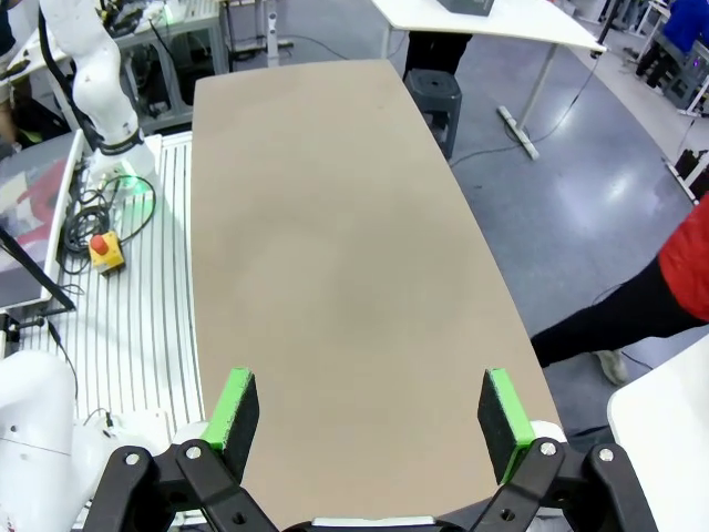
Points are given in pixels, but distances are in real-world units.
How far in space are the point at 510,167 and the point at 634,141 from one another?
145.4 centimetres

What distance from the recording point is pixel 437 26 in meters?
1.354

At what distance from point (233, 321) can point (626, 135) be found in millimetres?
3330

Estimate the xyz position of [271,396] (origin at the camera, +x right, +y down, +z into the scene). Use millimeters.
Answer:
(-138, 196, 627)

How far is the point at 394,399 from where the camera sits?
0.641m

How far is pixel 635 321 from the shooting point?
0.971 metres

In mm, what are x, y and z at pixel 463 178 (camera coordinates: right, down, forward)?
(602, -544, 2152)

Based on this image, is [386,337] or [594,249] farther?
[594,249]

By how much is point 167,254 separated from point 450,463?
771mm

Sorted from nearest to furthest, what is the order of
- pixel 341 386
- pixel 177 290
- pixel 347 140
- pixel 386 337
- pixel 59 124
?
pixel 341 386 → pixel 386 337 → pixel 177 290 → pixel 347 140 → pixel 59 124

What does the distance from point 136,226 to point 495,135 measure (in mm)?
2209

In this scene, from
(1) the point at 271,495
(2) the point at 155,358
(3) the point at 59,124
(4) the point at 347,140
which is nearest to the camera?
(1) the point at 271,495

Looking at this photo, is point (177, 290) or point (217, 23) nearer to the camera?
point (177, 290)

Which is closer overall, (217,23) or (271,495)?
(271,495)

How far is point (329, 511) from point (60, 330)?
74.6cm

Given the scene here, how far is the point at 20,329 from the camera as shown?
2.455 feet

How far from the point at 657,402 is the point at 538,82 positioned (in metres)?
2.039

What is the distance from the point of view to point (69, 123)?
5.908 ft

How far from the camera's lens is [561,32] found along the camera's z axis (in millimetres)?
1510

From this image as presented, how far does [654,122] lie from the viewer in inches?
111.16

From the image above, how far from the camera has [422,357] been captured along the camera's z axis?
0.681 meters

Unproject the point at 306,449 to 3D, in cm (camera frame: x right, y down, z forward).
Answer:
(-7.9, 27.3, 59.0)

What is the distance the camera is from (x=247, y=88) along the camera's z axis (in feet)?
3.352
